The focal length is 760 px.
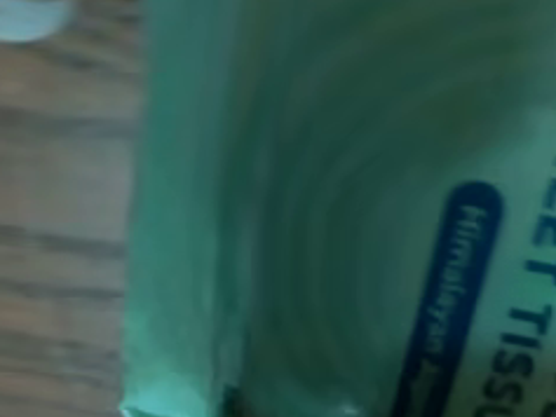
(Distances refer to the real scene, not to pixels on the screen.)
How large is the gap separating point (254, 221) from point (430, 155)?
2.2cm

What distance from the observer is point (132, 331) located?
0.111 metres

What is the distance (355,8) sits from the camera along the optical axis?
7.6 centimetres

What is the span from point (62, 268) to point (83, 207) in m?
0.012

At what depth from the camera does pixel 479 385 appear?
94 mm

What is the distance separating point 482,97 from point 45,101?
0.051 meters

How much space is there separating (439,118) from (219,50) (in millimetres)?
25

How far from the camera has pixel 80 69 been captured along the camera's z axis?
0.293 ft

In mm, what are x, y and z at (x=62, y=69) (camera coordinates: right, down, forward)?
(-25, -16, 90)

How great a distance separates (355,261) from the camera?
89 mm

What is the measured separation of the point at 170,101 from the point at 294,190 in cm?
1.8

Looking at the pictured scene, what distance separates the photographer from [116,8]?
0.277ft

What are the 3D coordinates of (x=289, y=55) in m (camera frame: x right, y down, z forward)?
(0.001, -0.016, 0.080)

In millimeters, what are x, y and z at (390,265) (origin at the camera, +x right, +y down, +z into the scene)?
(13, 7, 88)

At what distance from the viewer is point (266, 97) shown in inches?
3.25

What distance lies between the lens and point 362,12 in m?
0.076

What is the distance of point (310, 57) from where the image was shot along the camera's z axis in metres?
0.079

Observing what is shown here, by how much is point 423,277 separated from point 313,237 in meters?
0.014
